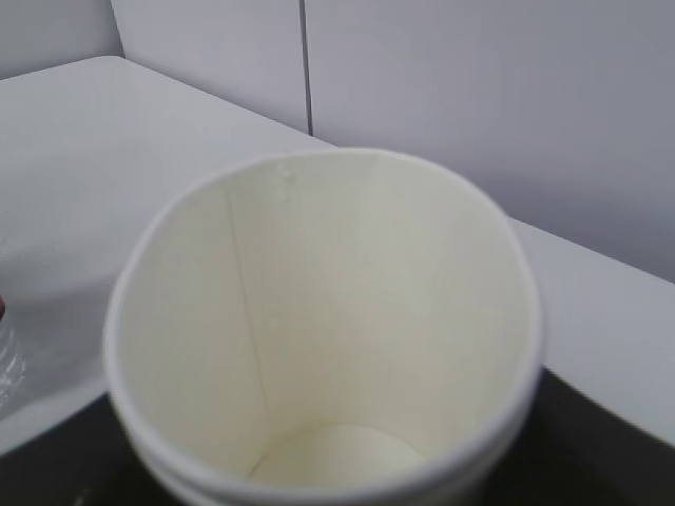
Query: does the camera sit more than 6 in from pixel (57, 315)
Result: Yep
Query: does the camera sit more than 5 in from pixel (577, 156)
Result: Yep
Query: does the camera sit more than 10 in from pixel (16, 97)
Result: Yep
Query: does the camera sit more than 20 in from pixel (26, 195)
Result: Nope
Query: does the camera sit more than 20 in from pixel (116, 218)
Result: Nope
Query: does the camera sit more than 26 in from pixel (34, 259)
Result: Nope
